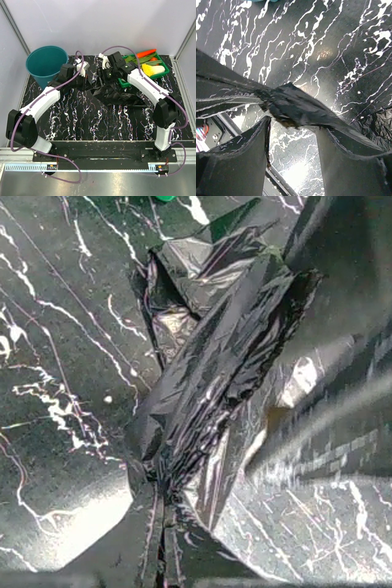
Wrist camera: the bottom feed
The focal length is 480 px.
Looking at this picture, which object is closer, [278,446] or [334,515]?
[278,446]

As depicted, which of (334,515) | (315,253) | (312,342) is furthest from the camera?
(334,515)

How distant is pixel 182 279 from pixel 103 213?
0.240 ft

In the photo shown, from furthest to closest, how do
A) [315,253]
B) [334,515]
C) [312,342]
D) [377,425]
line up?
[334,515] → [312,342] → [315,253] → [377,425]

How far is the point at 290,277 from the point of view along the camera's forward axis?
0.432 ft

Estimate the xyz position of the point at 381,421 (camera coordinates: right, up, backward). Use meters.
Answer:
(0.041, -0.007, -0.108)

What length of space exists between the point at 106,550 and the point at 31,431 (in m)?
0.237

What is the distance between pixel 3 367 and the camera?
0.303m

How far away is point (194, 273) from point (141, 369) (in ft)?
0.285

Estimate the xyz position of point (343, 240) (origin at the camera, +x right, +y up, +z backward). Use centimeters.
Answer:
(3.9, 4.0, -13.3)

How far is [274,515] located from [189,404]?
0.260 meters

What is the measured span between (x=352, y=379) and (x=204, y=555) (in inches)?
1.86

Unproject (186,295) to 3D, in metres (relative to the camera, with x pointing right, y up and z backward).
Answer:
(-0.008, 0.071, -0.364)

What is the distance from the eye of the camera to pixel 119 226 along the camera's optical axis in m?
0.357

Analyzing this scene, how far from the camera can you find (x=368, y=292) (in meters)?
0.146

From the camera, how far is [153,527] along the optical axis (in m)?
0.100

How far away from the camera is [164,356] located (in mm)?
350

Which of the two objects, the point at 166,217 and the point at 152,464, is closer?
the point at 152,464

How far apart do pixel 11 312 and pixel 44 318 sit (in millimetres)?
21

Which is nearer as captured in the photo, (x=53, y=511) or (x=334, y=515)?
(x=53, y=511)

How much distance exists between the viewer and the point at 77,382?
32.2 centimetres

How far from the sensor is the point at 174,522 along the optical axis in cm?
10.5

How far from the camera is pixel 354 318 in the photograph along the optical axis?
0.154 meters
